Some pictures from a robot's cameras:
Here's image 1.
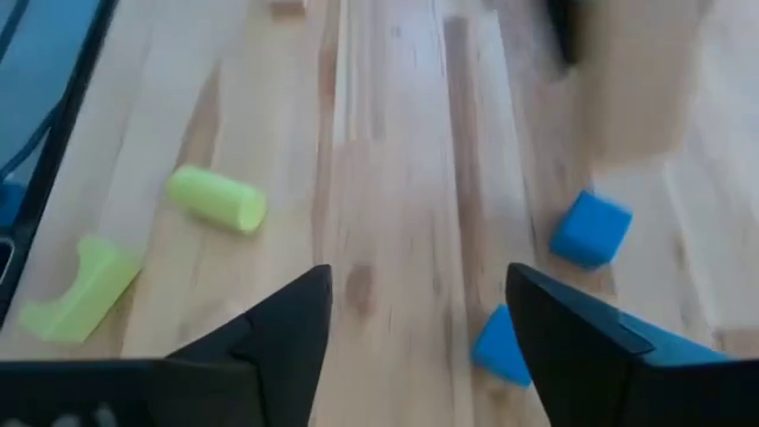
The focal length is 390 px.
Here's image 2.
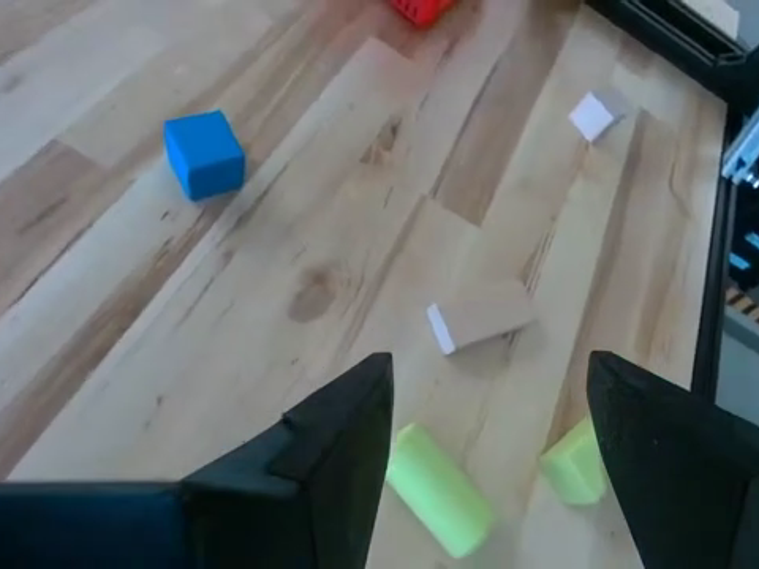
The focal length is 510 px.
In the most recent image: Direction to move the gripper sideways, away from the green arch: left.
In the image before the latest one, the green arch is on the left.
